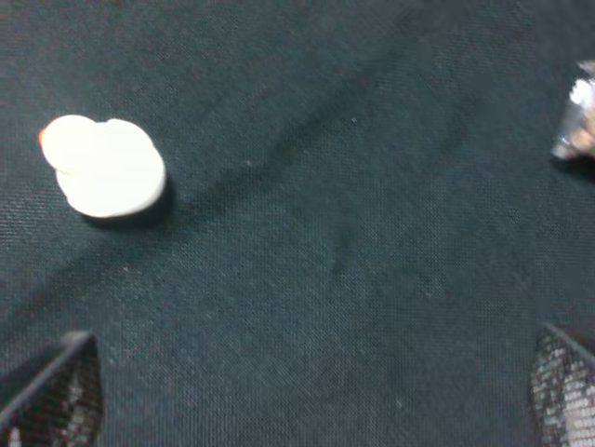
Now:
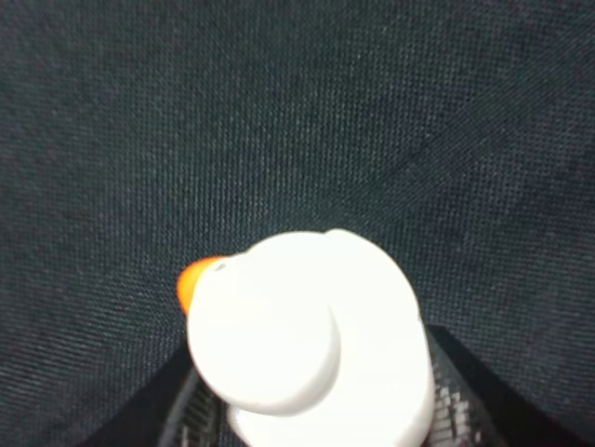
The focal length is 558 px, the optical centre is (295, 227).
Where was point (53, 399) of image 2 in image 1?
out of view
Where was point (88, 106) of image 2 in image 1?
out of view
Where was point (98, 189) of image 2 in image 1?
out of view
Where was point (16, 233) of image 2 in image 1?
out of view
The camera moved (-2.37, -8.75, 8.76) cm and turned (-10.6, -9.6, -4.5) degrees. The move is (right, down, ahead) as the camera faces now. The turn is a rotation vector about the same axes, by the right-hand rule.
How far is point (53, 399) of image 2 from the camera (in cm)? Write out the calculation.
In image 1: out of view, so can't triangulate
Depth by eye ≈ 20.1 cm
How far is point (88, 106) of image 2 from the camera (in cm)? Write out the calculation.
In image 1: out of view, so can't triangulate
Depth by eye ≈ 18.7 cm
